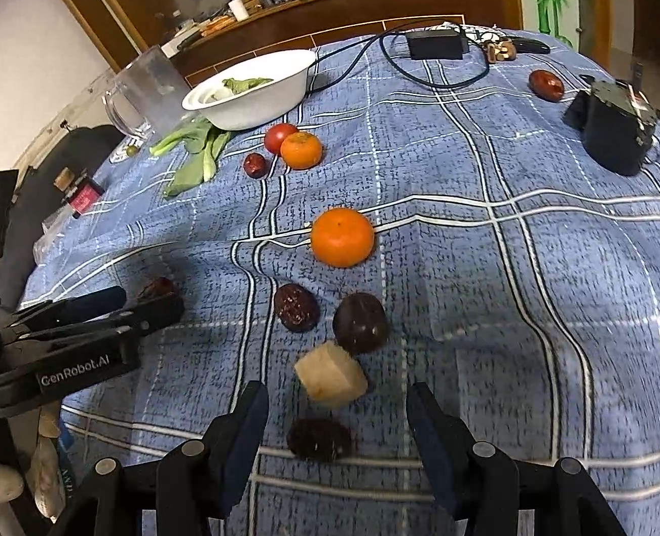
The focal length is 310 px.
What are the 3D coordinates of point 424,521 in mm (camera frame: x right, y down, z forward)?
(38, 100, 90)

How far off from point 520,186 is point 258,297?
0.18 m

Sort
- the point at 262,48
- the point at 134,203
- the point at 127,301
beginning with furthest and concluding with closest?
the point at 262,48 > the point at 134,203 > the point at 127,301

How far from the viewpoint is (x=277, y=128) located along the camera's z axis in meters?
0.25

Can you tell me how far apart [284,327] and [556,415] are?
0.454ft

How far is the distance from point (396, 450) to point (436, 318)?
0.06 m

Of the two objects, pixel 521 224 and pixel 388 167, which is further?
pixel 388 167

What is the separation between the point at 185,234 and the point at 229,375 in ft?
0.44

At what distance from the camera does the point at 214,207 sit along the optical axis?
0.811ft

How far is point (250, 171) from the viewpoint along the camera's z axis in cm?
24.7

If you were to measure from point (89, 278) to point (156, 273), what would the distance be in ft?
0.41

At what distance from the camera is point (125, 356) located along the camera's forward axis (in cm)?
11.2

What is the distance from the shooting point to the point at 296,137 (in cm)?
22.8

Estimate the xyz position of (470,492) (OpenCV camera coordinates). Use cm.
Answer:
(3.4, 5.3, 5.5)

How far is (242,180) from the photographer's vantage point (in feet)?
0.85

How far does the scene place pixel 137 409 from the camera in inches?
6.41

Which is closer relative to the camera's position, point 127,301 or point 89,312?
point 89,312

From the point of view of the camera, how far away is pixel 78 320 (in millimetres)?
167

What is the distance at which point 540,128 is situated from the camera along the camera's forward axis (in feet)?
0.62

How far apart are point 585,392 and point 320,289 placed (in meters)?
0.14

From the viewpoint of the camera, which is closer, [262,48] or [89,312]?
[89,312]

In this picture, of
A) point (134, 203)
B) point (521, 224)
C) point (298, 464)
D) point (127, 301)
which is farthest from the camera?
point (134, 203)

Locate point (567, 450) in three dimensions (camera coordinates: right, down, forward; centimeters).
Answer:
(10.0, 7.2, 8.4)
